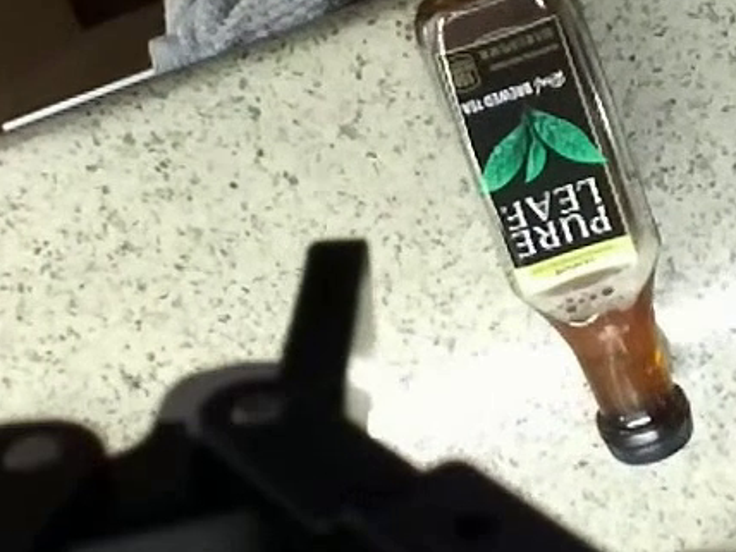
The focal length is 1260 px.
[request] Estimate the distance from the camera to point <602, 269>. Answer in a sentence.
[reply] Judging by eye, point <602, 269> is 19.4 in from the camera.
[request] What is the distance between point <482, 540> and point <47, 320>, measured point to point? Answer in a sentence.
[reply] The distance separating point <482, 540> and point <47, 320> is roughly 20.6 in.
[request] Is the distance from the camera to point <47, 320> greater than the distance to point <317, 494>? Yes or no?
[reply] yes
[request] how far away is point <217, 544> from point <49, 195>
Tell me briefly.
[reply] Straight-line distance, point <49, 195> to point <217, 544>: 18.6 in.
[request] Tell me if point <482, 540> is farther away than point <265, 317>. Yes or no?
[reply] no
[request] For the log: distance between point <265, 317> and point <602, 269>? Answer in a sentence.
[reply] The Euclidean distance from point <265, 317> to point <602, 269> measures 6.6 in.
